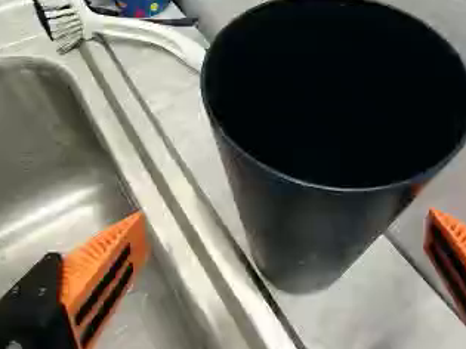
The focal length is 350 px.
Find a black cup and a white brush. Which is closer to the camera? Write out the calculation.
Black cup: pixel (339, 101), depth ≈ 17.2 cm
White brush: pixel (67, 19), depth ≈ 33.3 cm
Depths: 17.2 < 33.3
Closer: black cup
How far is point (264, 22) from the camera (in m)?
0.137
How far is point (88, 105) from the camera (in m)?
0.320
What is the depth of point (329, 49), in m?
0.154
